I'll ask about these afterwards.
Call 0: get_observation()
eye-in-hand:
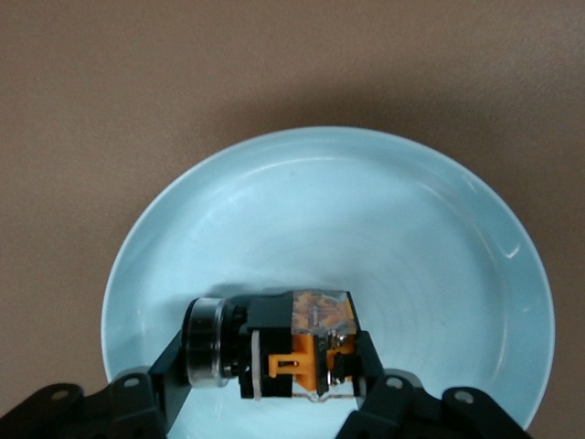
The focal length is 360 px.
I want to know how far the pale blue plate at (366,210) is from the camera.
14.6 centimetres

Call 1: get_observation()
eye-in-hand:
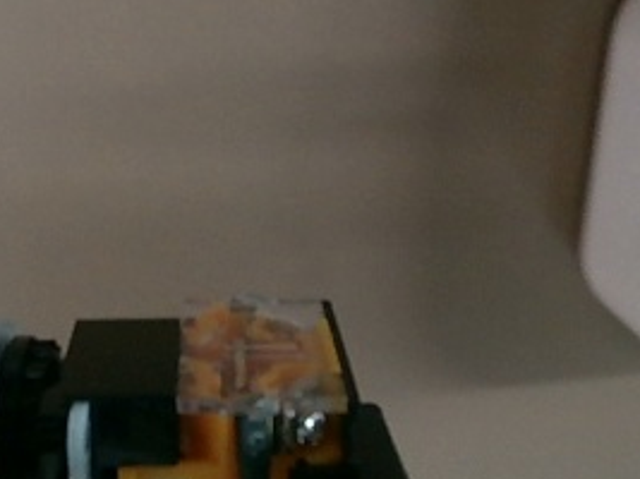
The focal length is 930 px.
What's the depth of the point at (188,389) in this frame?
13.9 centimetres

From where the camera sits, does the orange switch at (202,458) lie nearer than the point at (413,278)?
yep

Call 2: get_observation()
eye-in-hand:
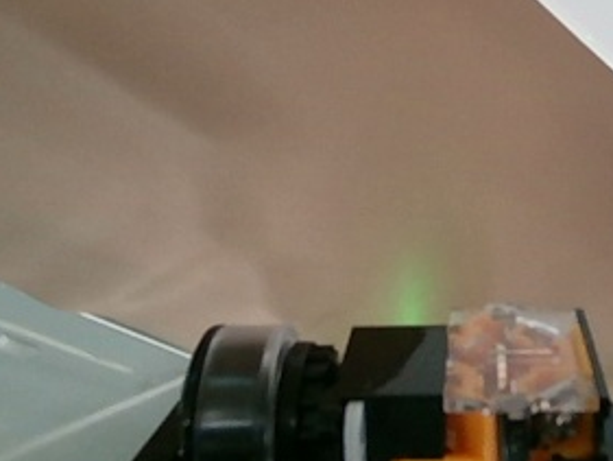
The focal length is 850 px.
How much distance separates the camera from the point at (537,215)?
67.3 centimetres

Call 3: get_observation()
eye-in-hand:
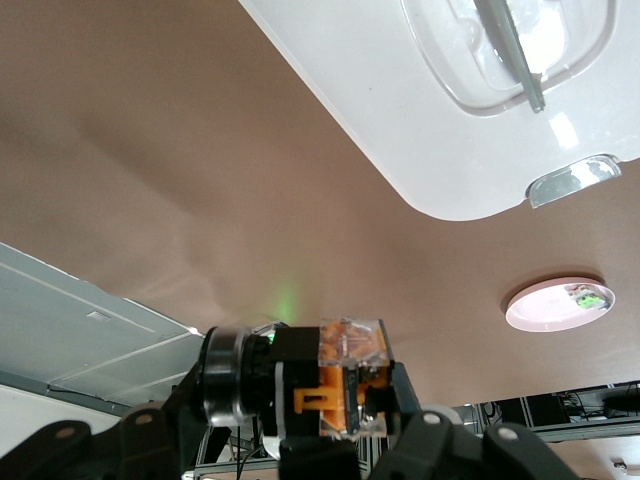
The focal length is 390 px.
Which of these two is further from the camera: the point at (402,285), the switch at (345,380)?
the point at (402,285)

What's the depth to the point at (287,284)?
71.2 centimetres

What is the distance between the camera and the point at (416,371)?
102.3 centimetres

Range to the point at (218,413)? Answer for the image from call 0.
16.9 centimetres

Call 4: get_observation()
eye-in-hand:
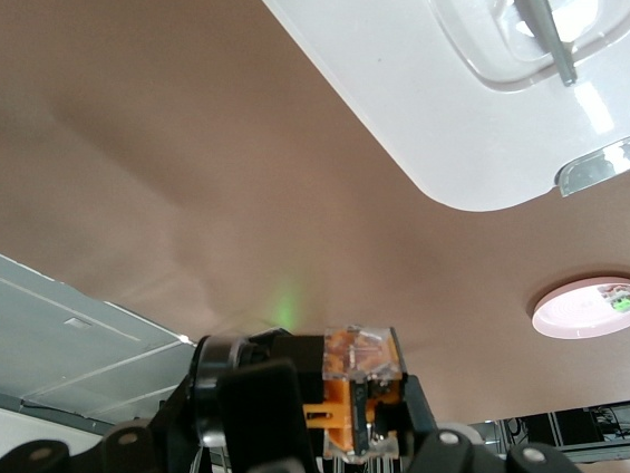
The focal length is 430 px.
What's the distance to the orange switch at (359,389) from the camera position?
12.7 centimetres

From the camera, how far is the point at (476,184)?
31.5 centimetres

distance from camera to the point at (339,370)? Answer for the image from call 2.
15.0 centimetres

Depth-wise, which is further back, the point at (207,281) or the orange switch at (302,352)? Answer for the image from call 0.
the point at (207,281)

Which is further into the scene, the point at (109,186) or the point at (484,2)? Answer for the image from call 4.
the point at (109,186)

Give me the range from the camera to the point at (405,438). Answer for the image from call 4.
13.2 centimetres

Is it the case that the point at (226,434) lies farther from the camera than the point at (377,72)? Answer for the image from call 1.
nope

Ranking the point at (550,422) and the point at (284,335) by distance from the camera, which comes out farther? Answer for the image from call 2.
the point at (284,335)

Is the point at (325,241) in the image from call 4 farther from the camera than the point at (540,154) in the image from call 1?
yep

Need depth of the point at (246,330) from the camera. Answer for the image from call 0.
13.1 centimetres

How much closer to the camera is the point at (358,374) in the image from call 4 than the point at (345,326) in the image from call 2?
73.4 centimetres

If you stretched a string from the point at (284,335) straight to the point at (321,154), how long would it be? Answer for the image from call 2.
48.8 centimetres

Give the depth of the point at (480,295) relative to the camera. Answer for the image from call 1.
51.8 centimetres

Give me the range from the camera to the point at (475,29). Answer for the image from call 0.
13.6 centimetres

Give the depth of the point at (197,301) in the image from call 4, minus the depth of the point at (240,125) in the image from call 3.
31.0 centimetres

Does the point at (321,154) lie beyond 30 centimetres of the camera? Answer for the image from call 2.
yep

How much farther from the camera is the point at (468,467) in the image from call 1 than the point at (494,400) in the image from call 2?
43.1 centimetres

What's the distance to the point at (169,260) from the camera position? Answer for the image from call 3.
66.4 centimetres

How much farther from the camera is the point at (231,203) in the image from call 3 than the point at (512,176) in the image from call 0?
40.3 centimetres

